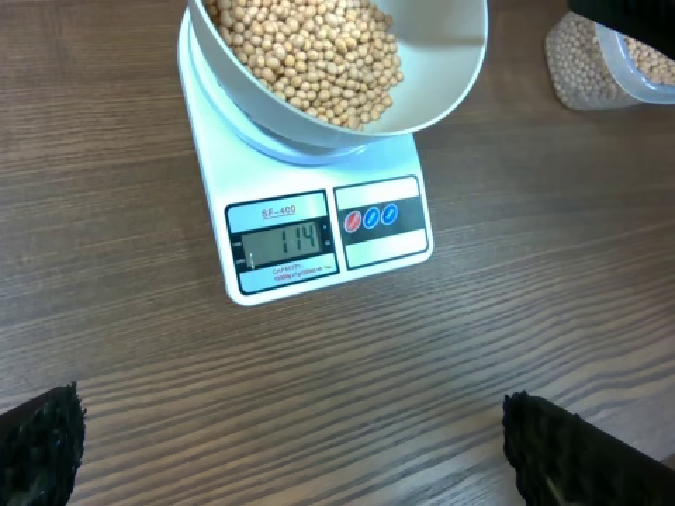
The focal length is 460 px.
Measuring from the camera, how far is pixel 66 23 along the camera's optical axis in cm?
26.2

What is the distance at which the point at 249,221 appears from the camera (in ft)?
0.894

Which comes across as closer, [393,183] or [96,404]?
[96,404]

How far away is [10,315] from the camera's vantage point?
23.2cm

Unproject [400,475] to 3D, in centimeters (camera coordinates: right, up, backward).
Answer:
(4.3, -15.4, -31.7)

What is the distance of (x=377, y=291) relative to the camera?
1.072 ft

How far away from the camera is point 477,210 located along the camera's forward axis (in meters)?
0.374

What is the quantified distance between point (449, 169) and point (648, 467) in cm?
31.8

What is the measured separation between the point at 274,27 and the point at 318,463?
10.46 inches

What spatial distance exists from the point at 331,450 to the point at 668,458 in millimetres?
334

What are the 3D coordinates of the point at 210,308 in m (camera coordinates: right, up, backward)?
(-0.079, -0.034, -0.277)

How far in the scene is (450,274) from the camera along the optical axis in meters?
0.356

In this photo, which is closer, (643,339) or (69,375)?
(69,375)

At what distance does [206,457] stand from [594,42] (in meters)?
0.419

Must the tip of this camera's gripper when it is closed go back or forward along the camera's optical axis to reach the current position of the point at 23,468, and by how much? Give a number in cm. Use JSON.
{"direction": "back", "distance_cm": 2.2}

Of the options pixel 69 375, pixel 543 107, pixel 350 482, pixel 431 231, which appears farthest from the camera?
pixel 543 107

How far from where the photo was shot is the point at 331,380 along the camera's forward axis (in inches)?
11.97

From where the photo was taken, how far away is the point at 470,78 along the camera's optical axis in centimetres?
24.9

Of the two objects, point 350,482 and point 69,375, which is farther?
point 350,482

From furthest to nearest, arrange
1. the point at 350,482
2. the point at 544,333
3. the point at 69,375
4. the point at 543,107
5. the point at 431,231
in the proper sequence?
the point at 543,107, the point at 544,333, the point at 431,231, the point at 350,482, the point at 69,375

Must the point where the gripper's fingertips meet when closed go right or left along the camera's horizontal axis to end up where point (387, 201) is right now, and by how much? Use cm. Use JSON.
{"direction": "right", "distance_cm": 4.1}

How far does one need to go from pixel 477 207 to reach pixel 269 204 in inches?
7.14

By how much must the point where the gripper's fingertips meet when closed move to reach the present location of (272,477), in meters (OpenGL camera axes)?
(-0.033, -0.105, -0.185)

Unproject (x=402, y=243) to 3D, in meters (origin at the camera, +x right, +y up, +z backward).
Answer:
(0.045, 0.006, -0.321)

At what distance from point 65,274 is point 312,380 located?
16.3 cm

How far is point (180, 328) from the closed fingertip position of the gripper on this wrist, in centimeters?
19.4

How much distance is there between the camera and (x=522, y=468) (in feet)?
0.320
